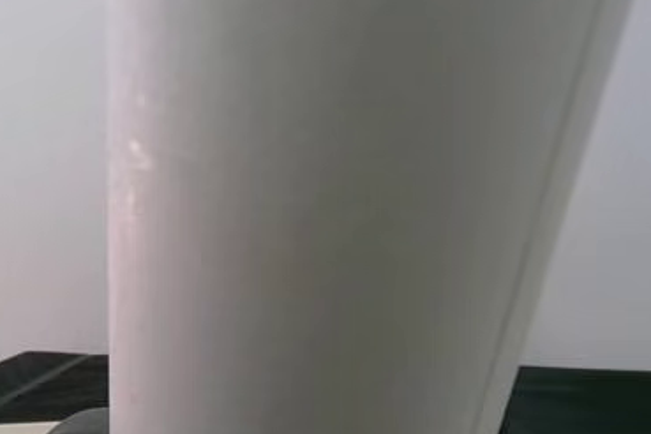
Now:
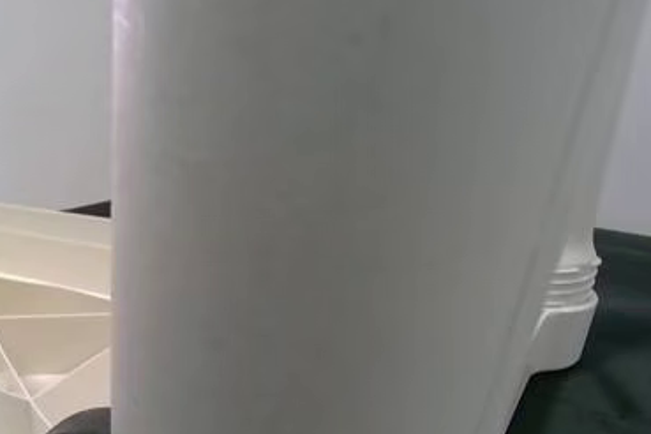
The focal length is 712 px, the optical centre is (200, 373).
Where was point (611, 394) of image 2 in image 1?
out of view
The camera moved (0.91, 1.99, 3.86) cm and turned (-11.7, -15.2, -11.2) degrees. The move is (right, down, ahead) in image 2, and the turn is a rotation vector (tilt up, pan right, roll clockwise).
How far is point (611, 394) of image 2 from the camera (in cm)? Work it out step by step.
Match in image 1: out of view, so can't triangulate
Estimated depth ≈ 40.1 cm
